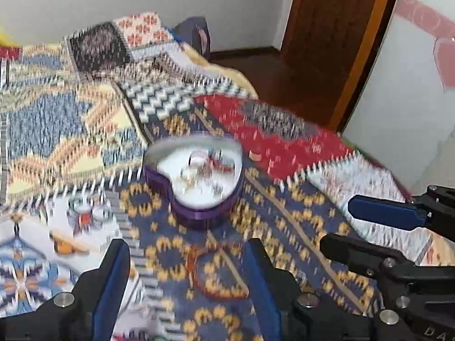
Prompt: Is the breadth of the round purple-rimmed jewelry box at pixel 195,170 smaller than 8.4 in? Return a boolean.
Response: True

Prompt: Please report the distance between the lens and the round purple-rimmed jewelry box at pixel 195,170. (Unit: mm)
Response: About 267 mm.

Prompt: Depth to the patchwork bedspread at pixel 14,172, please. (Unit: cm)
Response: About 28.0 cm.

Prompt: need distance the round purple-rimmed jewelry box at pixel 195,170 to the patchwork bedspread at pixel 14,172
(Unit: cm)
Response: About 20.6 cm.

